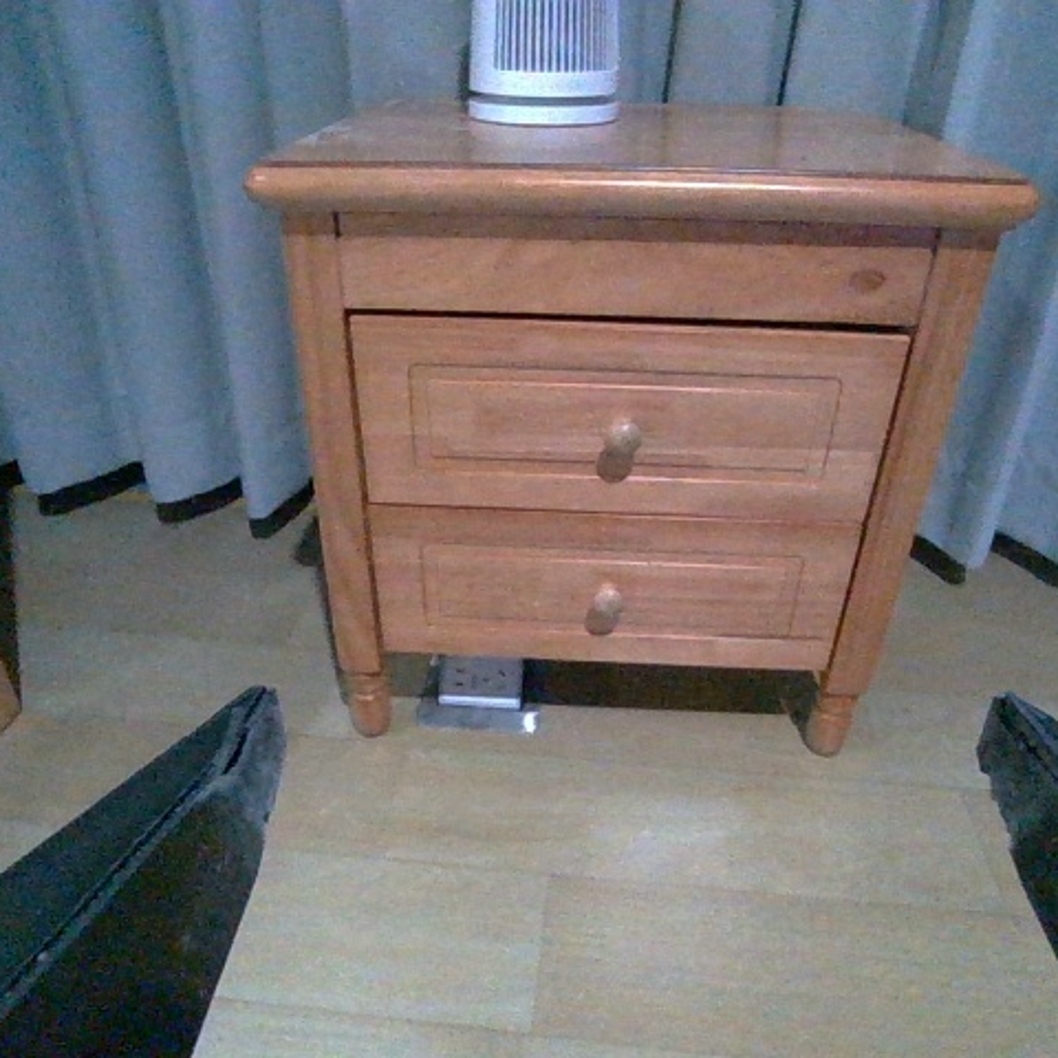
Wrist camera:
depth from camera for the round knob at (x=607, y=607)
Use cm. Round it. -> Approx. 64 centimetres.
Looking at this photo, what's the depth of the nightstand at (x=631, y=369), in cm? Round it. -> Approx. 56 centimetres.
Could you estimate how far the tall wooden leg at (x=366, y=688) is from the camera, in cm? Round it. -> Approx. 73 centimetres.
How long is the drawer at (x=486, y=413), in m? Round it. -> Approx. 0.35 metres.
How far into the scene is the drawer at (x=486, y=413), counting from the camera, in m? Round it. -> Approx. 0.57 metres.
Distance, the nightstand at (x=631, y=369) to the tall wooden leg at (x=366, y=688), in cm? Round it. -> Approx. 36 centimetres.
